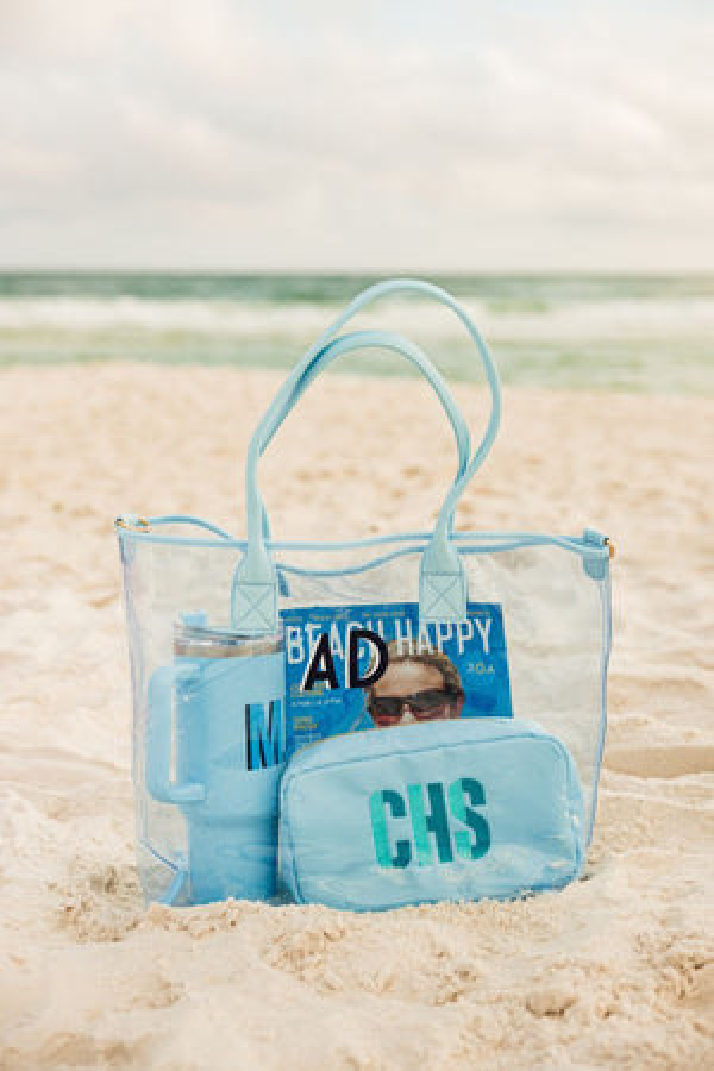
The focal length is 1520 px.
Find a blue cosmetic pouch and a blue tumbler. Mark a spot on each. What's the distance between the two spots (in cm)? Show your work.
Blue cosmetic pouch: at (429, 815), depth ≈ 136.5 cm
Blue tumbler: at (220, 755), depth ≈ 134.4 cm
Difference in the image plane ≈ 19.4 cm
Depth difference = 136.5 - 134.4 = 2.1 cm
Total distance = √(difference in the image plane² + depth difference²) = √(19.4² + 2.1²) = 19.5 cm
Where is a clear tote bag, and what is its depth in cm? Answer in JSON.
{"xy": [365, 689], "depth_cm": 139.8}
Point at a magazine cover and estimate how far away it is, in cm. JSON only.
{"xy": [391, 667], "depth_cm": 139.8}
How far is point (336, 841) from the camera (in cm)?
135.0
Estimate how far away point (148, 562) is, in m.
1.398
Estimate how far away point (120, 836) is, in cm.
156.5
